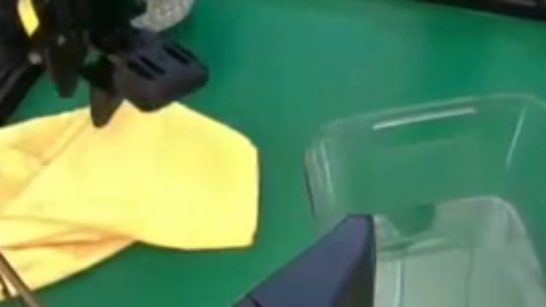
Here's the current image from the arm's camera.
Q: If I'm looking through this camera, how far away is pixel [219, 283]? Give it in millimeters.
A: 480
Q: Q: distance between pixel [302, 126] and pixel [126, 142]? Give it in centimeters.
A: 14.1
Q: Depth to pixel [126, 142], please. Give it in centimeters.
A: 50.9
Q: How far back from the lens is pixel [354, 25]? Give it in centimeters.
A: 62.3
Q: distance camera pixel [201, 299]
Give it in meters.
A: 0.474
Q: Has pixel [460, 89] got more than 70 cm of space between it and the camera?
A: no
